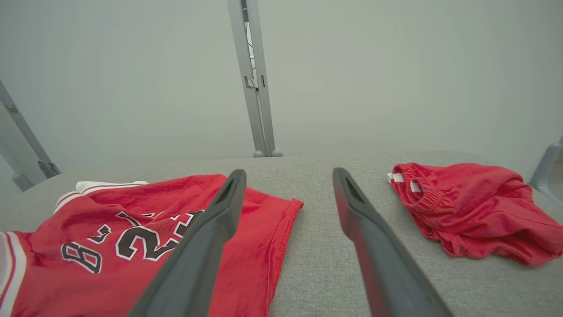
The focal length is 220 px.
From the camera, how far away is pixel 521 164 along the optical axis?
0.712 m

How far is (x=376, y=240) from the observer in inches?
2.76

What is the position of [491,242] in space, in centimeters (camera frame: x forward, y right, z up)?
(22.6, 23.0, -9.3)

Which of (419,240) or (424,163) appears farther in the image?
(424,163)

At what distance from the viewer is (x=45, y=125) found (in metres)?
0.861

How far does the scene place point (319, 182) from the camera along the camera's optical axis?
37.9 cm

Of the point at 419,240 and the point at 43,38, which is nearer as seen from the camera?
the point at 419,240

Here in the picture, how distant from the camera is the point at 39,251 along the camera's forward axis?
0.260 meters

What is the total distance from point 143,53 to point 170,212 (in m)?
0.622

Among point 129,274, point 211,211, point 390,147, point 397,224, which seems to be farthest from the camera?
point 390,147

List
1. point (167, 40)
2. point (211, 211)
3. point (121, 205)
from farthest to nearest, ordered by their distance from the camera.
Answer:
point (167, 40) → point (121, 205) → point (211, 211)

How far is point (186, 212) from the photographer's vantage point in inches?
12.15

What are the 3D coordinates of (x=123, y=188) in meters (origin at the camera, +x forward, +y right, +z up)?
(0.340, -0.249, -0.049)

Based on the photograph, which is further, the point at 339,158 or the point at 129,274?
the point at 339,158

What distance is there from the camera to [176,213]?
1.013ft

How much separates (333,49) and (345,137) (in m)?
0.280

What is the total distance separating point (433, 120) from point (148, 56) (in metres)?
0.930

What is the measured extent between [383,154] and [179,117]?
26.64 inches

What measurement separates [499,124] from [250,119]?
802 millimetres

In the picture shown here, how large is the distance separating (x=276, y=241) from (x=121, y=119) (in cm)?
84.6

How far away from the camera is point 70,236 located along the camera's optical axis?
268 millimetres

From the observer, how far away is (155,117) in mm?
788

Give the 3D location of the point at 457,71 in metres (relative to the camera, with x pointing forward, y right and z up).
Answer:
(0.607, 0.507, 0.248)
